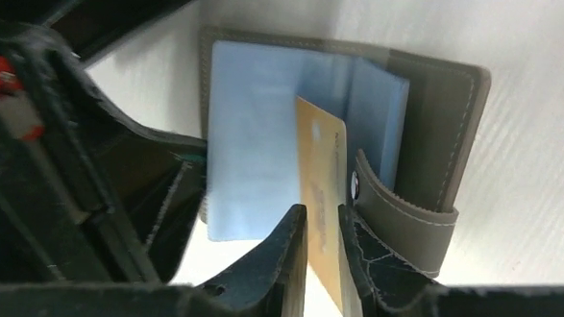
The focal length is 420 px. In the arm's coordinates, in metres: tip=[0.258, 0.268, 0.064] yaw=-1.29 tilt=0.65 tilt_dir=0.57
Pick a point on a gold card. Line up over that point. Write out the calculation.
Gold card: at (320, 129)
Spot straight below the gripper: (331, 194)
Error right in the picture: about -0.005 m
Error up in the picture: about 0.025 m
Picture right, in the arm's axes = (cos(yaw), sin(yaw)) = (cos(-1.29), sin(-1.29)) = (0.277, -0.961)
Picture up, in the arm's axes = (-sin(yaw), cos(yaw)) = (0.961, 0.277)
Move = error right * picture right + error up * picture up = -0.005 * (0.277, -0.961) + 0.025 * (0.961, 0.277) = (0.023, 0.012) m
Goal = tip + move = (0.258, 0.268) + (0.023, 0.012) = (0.281, 0.280) m
Distance to move = sqrt(0.023^2 + 0.012^2) = 0.026 m
Lined up already (within 0.02 m)? 0.026 >= 0.02, so no
